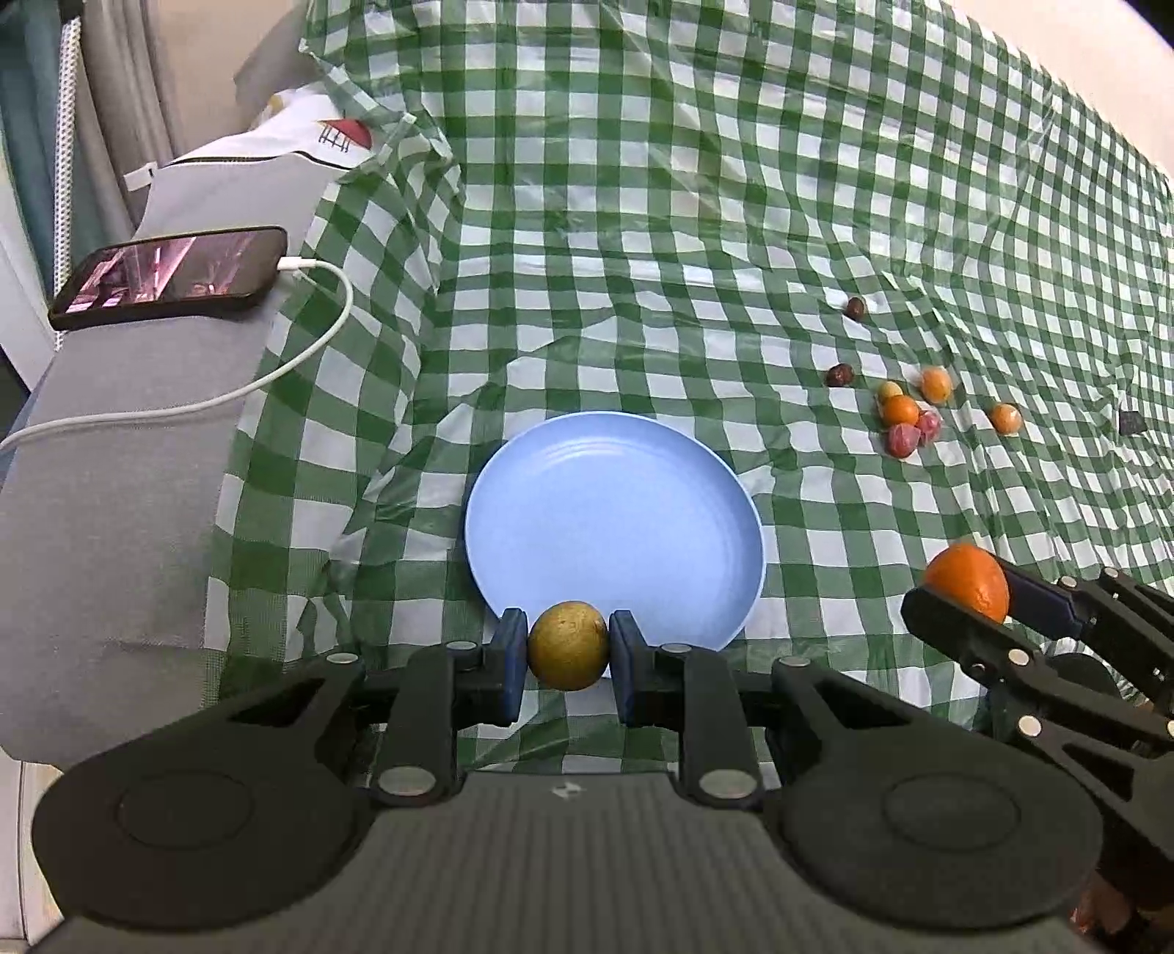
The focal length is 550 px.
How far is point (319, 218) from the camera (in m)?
0.333
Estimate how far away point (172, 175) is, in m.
0.299
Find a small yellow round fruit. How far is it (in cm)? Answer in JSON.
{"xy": [569, 637], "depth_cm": 12.7}
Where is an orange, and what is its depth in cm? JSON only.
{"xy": [963, 571], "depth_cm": 14.5}
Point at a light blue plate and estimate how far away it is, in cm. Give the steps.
Pixel: (609, 511)
Opposite edges: (468, 500), (763, 549)
Size in the image = sqrt((763 - 468)^2 + (549 - 500)^2) = 299 px
Physical size ≈ 19.9 cm
Depth = focal length * physical size / size in the image = 550 * 19.9 / 299 = 36.6 cm
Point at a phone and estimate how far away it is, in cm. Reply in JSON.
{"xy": [205, 273], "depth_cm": 24.5}
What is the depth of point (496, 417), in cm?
41.8
